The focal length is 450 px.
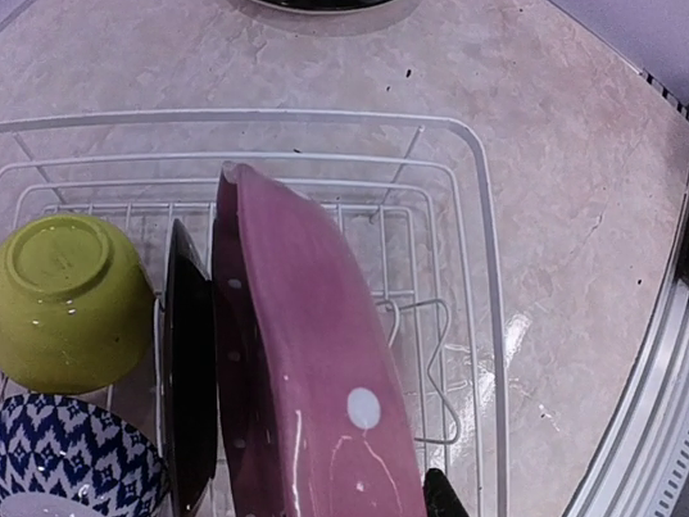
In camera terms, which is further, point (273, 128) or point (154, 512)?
point (273, 128)

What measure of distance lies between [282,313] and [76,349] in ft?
0.576

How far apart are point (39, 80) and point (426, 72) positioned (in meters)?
0.362

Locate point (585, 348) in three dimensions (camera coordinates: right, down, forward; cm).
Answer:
(20.3, 7.6, 34.1)

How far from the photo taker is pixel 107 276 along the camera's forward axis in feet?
0.691

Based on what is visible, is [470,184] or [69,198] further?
[470,184]

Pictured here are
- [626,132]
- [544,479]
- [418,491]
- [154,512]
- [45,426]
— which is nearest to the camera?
[418,491]

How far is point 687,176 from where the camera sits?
16.50 inches

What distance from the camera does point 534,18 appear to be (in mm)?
438

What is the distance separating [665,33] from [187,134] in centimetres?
59.4

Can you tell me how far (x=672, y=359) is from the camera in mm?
351

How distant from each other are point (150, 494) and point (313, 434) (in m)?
0.189

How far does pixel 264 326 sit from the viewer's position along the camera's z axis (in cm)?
7.0

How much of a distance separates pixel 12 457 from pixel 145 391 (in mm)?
128

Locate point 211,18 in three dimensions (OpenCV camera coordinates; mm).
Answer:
(-126, -223, 371)

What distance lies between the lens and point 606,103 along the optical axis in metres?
0.421

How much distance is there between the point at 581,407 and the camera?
32.7cm

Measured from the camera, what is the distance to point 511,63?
0.410m

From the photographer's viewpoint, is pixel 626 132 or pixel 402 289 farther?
pixel 626 132

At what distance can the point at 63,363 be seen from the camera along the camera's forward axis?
0.629 ft

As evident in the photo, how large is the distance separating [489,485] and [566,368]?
0.374 feet

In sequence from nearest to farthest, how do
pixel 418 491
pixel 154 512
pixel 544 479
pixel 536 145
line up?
pixel 418 491 < pixel 154 512 < pixel 544 479 < pixel 536 145

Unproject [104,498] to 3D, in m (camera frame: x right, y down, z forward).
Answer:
(-0.113, 0.111, 0.171)
